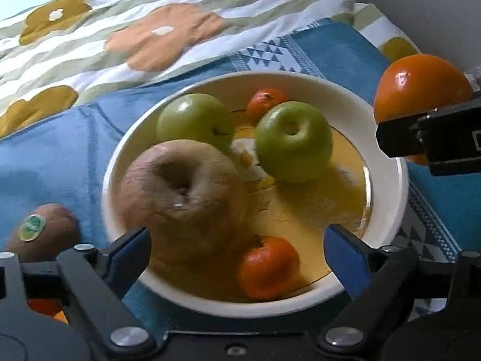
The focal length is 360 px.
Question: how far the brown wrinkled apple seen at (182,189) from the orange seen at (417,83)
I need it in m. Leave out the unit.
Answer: 0.136

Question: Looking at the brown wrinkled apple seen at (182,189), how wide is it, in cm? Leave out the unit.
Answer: 6.8

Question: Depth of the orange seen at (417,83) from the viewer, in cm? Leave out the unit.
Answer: 16.8

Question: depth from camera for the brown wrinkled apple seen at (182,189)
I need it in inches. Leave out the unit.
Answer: 7.6

